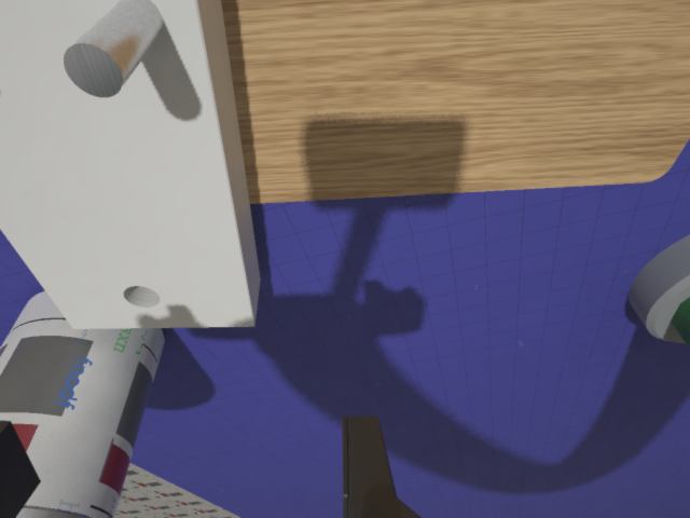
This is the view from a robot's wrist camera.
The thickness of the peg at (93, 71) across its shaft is 1.1 cm.
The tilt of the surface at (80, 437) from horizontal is 90 degrees.
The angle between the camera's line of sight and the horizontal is 44 degrees.
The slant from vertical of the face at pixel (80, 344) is 0 degrees.
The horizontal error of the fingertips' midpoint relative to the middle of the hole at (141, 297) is 6.1 cm.
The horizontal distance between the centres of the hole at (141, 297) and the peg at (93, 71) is 11.6 cm.
